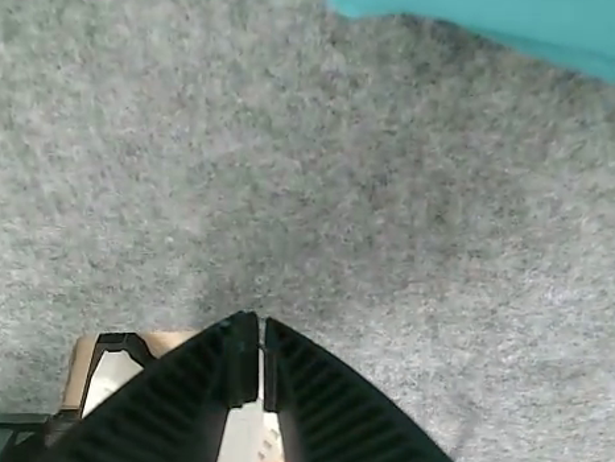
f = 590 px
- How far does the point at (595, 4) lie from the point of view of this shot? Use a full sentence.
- The estimated depth of the point at (595, 4) from the camera is 106mm.
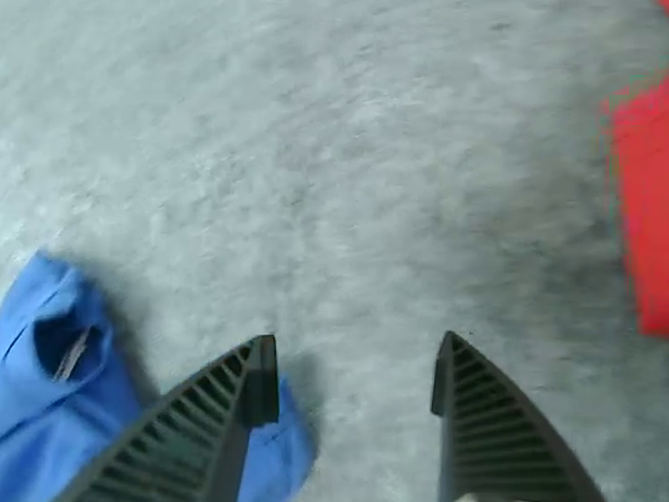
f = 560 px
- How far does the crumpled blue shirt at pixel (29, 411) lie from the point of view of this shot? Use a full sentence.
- The estimated depth of the crumpled blue shirt at pixel (29, 411) from the camera is 230mm.
